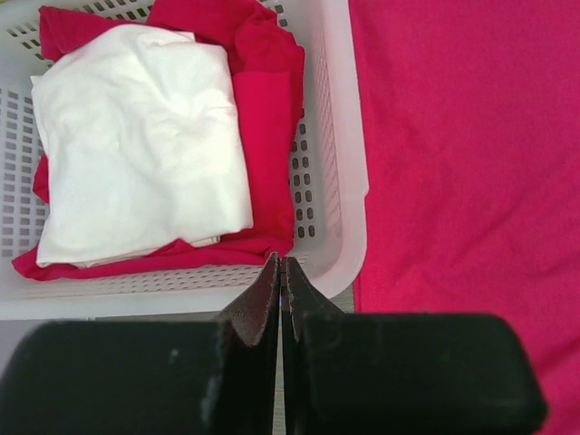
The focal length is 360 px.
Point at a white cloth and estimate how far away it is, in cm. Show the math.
Position in the image: (136, 112)
Endpoints: (112, 29), (147, 252)
Apparent size = sqrt((147 - 112)**2 + (252 - 29)**2) = 226 px
Actual size ~ 18.6 cm
Depth = focal length * actual size / apparent size = 360 * 18.6 / 226 = 29.6 cm
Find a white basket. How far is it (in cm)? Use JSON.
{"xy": [333, 265], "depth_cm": 21.1}
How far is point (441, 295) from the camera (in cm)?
28.7
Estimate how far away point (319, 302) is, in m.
0.095
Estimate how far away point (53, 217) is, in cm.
32.5
